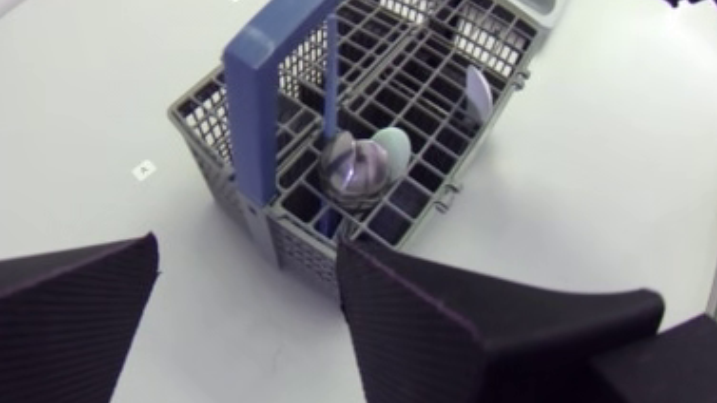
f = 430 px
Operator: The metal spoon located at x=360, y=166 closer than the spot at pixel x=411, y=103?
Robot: Yes
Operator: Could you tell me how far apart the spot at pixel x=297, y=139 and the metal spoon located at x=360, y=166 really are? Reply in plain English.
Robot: The direct distance between the spot at pixel x=297, y=139 and the metal spoon located at x=360, y=166 works out to 42 mm.
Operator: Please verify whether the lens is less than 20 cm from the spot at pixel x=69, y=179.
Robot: No
